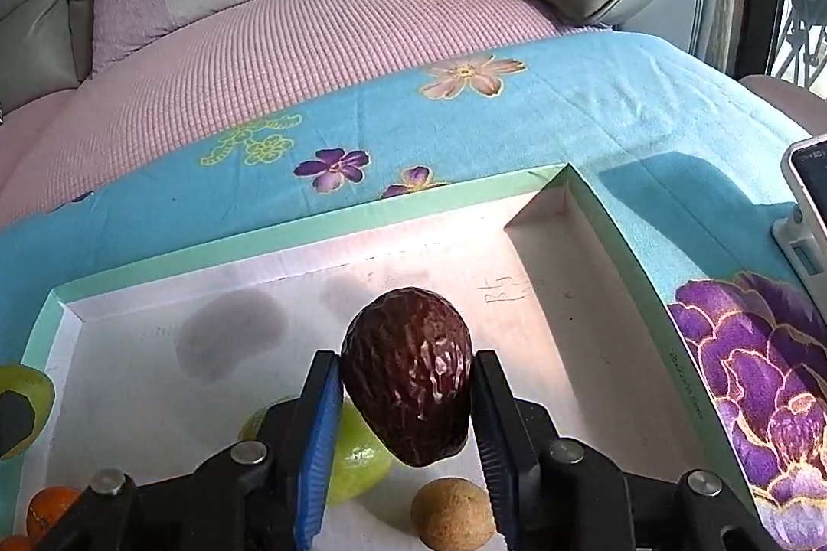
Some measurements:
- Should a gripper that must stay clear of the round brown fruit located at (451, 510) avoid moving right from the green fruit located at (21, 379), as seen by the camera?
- Yes.
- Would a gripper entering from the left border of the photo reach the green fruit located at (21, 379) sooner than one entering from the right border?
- Yes.
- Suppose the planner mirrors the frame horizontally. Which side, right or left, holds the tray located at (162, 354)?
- Right.
